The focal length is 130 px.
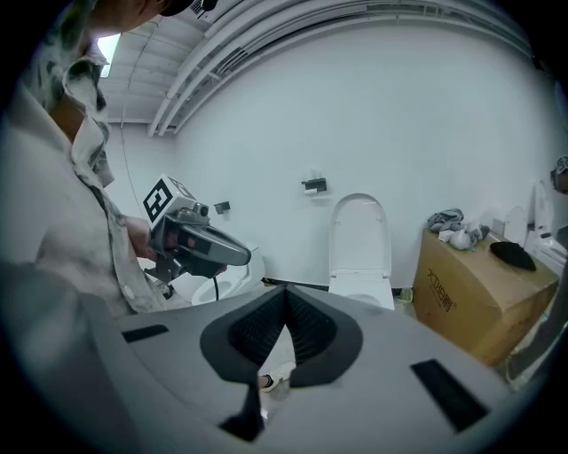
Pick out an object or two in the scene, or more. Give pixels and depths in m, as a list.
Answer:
- toilet (360,238): 0.795 m

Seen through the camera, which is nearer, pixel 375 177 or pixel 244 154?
pixel 375 177

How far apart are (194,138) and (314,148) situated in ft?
6.123

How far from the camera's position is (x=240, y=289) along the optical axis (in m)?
1.085

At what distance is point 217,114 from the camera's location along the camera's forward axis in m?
1.350

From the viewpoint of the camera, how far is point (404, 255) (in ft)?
2.876

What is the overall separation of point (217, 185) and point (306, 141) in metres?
1.225

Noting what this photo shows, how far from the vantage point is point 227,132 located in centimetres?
134.7

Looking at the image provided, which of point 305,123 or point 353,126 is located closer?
point 353,126

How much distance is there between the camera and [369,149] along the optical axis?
0.830 meters

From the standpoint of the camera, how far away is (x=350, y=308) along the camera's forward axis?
0.231 ft

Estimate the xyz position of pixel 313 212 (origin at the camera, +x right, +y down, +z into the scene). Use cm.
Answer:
(24.7, -6.2, 115.0)

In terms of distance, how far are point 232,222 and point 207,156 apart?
98.6 cm

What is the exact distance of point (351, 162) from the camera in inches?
36.14

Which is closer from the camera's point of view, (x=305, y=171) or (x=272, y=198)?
(x=305, y=171)

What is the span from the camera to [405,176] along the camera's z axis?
760 millimetres

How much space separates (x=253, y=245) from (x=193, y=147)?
1781 mm

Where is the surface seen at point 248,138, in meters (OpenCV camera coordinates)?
(-0.377, -0.839, 1.247)
